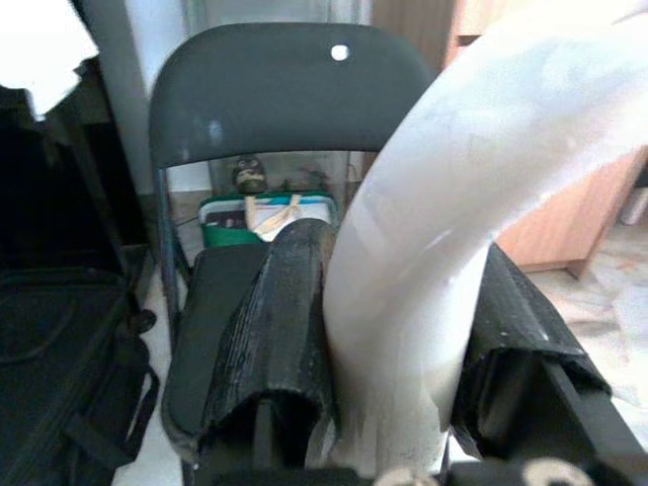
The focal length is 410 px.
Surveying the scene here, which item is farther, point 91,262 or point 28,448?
point 91,262

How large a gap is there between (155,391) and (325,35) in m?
0.782

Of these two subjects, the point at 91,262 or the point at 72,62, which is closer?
the point at 72,62

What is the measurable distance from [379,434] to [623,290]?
1.391m

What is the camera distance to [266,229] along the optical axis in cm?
99.9

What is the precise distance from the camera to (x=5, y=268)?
0.896 metres

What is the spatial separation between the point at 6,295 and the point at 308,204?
0.692 meters

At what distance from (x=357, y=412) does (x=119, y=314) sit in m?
0.889

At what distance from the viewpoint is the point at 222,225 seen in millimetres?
1028

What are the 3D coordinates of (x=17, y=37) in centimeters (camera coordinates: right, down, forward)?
(-43.0, -27.5, 57.4)

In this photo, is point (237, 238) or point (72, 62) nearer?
point (72, 62)

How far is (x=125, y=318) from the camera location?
839 millimetres

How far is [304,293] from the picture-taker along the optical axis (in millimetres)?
63

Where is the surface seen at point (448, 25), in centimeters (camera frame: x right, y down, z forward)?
(22.8, -39.3, 76.9)

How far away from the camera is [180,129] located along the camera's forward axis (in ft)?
1.835

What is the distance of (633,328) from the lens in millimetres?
1054

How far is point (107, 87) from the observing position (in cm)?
90.4

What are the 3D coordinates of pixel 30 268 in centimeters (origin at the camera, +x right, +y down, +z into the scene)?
(-65.4, 7.4, 90.4)

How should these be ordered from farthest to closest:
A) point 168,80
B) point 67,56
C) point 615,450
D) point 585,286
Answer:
1. point 585,286
2. point 67,56
3. point 168,80
4. point 615,450

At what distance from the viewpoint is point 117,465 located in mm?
750

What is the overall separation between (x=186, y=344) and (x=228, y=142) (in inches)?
11.03

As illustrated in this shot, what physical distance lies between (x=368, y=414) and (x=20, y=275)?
3.458 ft

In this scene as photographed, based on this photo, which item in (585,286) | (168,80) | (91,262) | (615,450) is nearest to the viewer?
(615,450)
